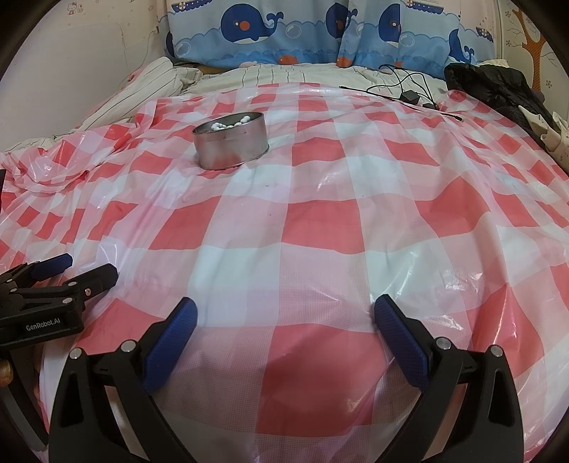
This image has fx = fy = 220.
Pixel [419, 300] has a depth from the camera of 10.3 cm.
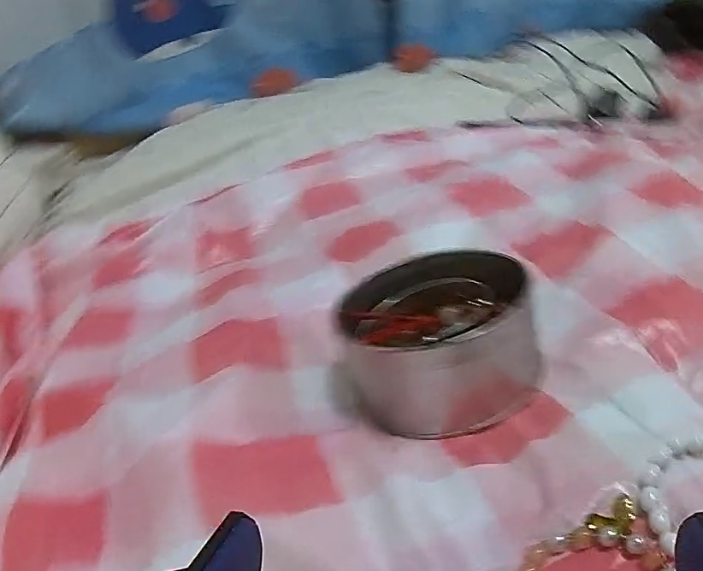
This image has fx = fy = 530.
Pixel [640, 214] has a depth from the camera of 32.4 cm.
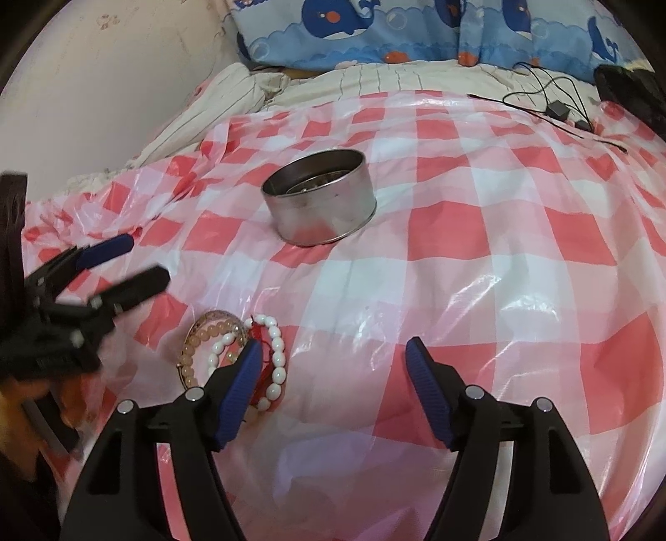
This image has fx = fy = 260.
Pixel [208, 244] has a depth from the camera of 22.4 cm.
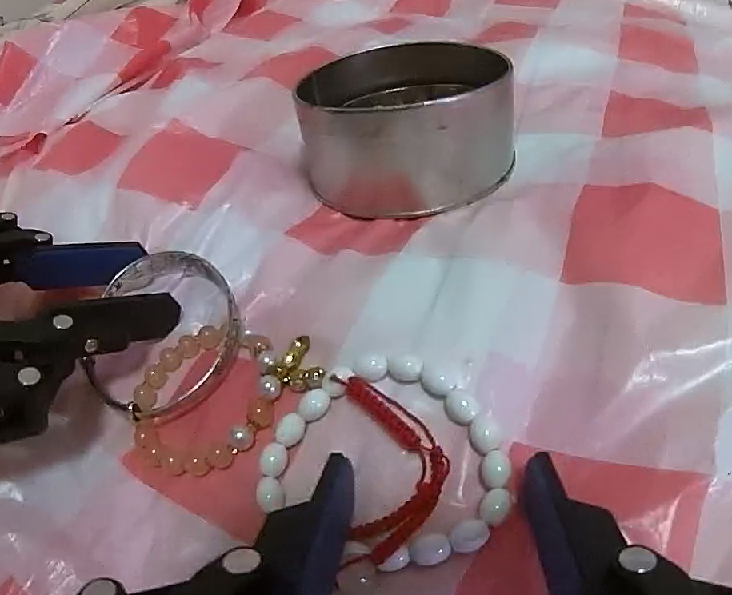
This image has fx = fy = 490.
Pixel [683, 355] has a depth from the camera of 11.7 cm.
